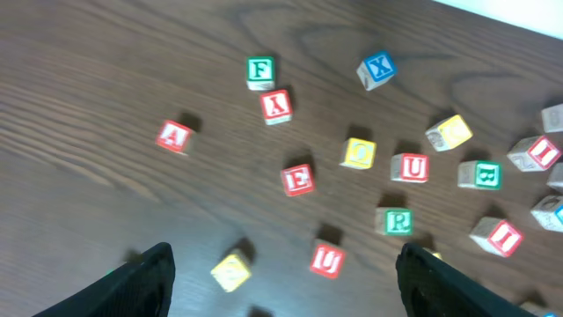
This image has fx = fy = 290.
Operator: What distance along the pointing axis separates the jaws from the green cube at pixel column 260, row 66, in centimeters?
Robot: approx. 27.0 cm
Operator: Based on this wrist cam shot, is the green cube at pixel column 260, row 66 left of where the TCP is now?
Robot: yes
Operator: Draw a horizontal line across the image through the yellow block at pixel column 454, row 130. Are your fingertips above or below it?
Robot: below
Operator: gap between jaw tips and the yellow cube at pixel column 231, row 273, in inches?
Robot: approx. 9.3 in
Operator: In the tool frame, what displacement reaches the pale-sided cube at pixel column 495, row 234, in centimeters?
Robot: 23.3 cm to the right, 14.0 cm down, 17.2 cm forward
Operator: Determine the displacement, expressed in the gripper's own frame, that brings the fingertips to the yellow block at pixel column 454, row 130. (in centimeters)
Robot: 19.3 cm to the right, 4.1 cm down, 23.2 cm forward
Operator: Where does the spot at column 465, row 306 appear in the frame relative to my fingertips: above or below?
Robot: below
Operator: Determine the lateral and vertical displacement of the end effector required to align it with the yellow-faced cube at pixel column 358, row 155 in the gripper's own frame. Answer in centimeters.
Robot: 8.3 cm to the right, 6.5 cm down
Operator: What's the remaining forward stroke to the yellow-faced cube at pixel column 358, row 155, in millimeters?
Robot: approx. 217 mm
